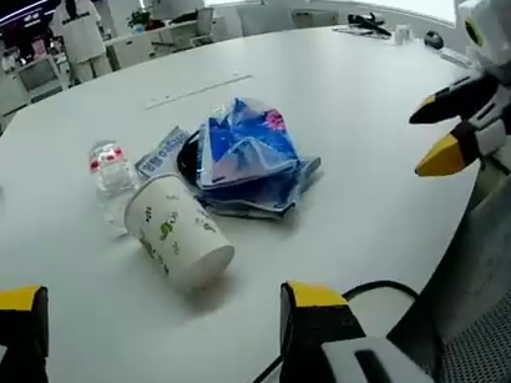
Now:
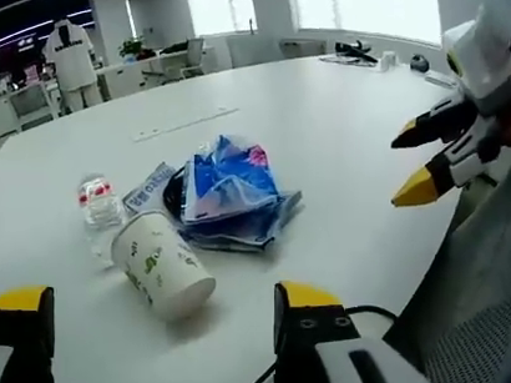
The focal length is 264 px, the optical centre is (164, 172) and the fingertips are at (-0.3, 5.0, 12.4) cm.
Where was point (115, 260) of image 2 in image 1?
[128, 227]
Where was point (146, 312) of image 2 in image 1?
[162, 281]
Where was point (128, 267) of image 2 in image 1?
[143, 234]
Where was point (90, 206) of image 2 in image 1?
[101, 172]
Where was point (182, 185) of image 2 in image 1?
[197, 149]
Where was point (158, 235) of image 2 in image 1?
[174, 199]
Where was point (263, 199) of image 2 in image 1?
[282, 163]
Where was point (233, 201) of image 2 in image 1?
[251, 164]
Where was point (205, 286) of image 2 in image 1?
[223, 254]
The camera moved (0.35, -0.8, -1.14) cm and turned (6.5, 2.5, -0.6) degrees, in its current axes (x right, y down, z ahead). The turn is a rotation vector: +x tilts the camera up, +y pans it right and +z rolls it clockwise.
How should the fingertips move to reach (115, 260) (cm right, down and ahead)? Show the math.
Same point in image 1: (128, 227)
Lens distortion: small
Without the rotation = (128, 227) rotated by (-6.5, -2.5, 0.6) degrees = (114, 259)
Shift in x = 114 − 115 = -1 px, too small to triangulate
Depth ≈ 23.2 cm
Right of the camera ≈ -4.5 cm
Down from the camera ≈ 8.1 cm
From the fingertips = (right, down, depth) − fingertips = (-4.5, 8.1, 23.2) − (-0.3, 5.0, 12.4) = (-4.2, 3.1, 10.8) cm
Would the fingertips close on that exact spot? no
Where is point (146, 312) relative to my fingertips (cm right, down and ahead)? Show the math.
Same point in image 1: (162, 281)
Lens distortion: too large to triangulate
Depth ≈ 22.0 cm
Right of the camera ≈ -1.7 cm
Down from the camera ≈ 13.0 cm
From the fingertips = (right, down, depth) − fingertips = (-1.7, 13.0, 22.0) − (-0.3, 5.0, 12.4) = (-1.4, 8.0, 9.6) cm
Would the fingertips close on that exact spot? no
